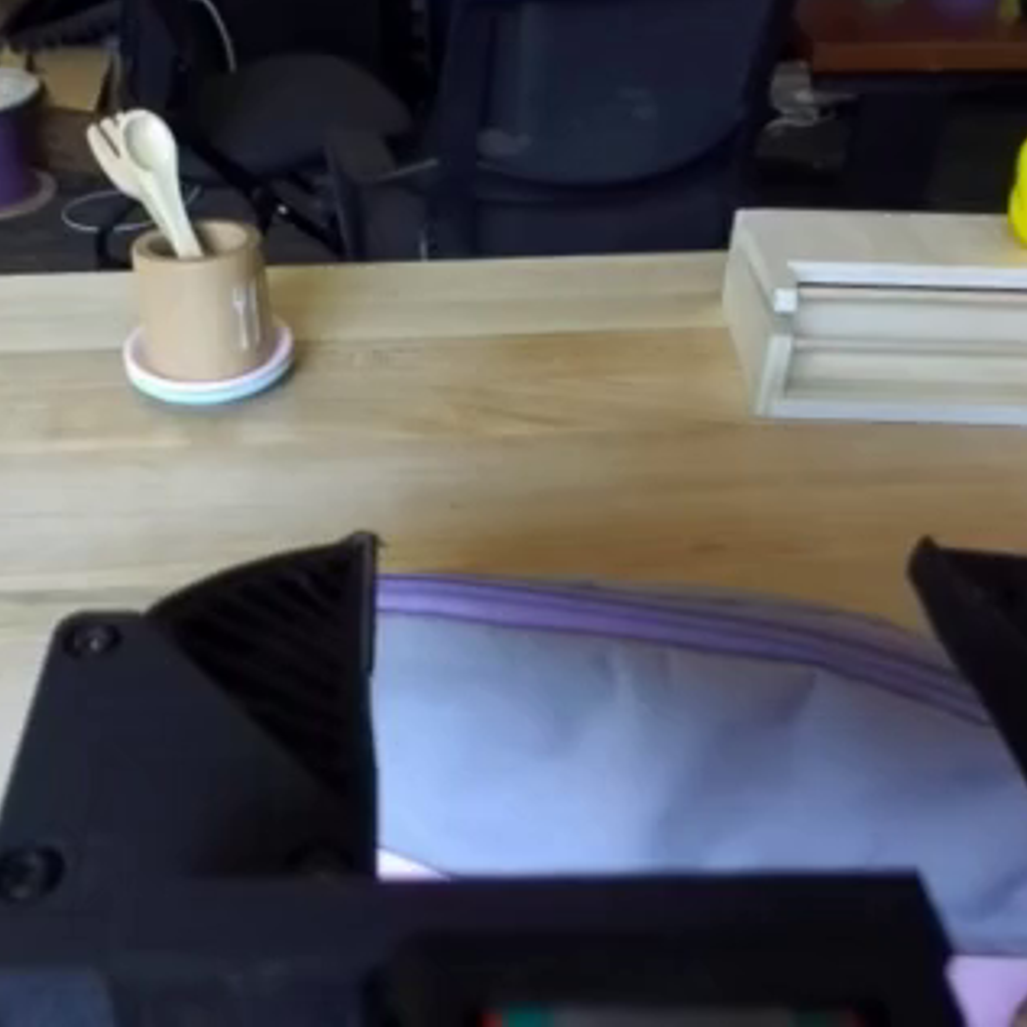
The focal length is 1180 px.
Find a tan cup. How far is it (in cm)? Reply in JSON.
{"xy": [208, 328], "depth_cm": 51.2}
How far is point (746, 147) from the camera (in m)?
1.39
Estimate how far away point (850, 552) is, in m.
0.42
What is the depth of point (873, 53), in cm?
138.2
